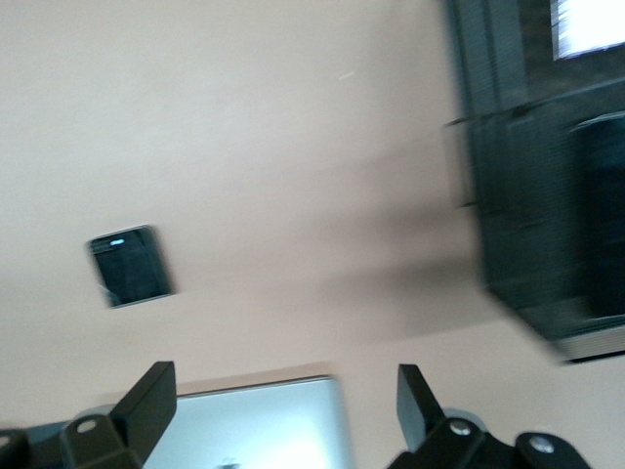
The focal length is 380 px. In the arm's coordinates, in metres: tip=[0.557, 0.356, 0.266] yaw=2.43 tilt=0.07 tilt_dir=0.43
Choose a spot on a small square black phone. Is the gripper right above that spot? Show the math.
Small square black phone: pixel (127, 256)
Where the gripper would land: (310, 246)
Offset right in the picture ≈ -0.206 m
Offset up in the picture ≈ -0.009 m
Picture right, in the arm's axes = (cos(yaw), sin(yaw)) = (cos(2.43), sin(2.43)) = (-0.757, 0.653)
Picture up, in the arm's axes = (-sin(yaw), cos(yaw)) = (-0.653, -0.757)
Move = offset right × picture right + offset up × picture up = -0.206 × (-0.757, 0.653) + (-0.009) × (-0.653, -0.757) = (0.162, -0.128) m
Goal = tip + move = (0.557, 0.356) + (0.162, -0.128) = (0.719, 0.228) m
Distance to move = √(0.162² + (-0.128)²) = 0.206 m
Lined up (within 0.02 m)? 0.206 ≥ 0.02, so no
